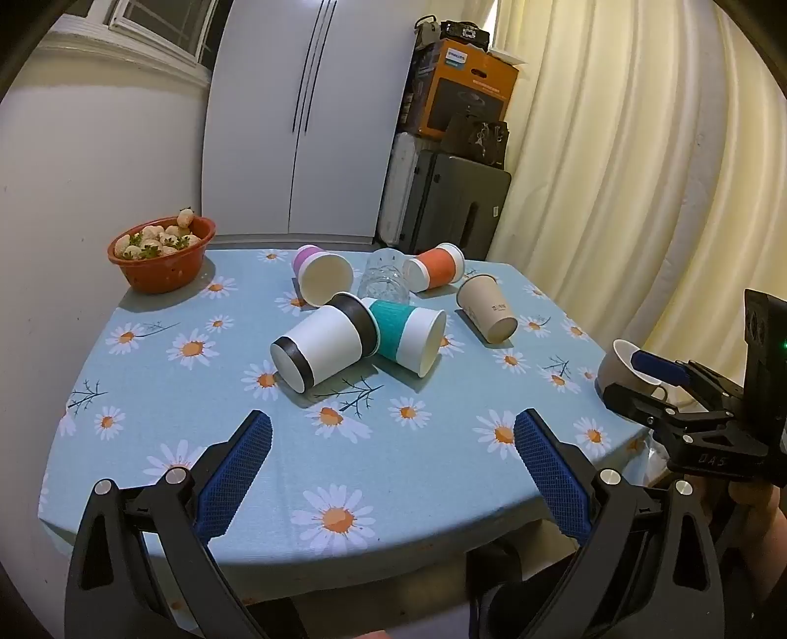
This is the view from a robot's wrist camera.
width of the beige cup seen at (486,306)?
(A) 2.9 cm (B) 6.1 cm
(B)
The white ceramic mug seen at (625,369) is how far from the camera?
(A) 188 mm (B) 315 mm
(B)
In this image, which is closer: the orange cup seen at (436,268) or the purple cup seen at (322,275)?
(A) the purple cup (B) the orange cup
(A)
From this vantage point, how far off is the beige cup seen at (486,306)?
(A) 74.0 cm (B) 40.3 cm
(B)
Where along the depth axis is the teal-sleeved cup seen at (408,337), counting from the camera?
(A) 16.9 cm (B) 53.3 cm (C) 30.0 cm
(C)
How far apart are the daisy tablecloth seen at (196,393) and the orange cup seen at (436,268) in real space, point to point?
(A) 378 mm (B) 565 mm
(A)
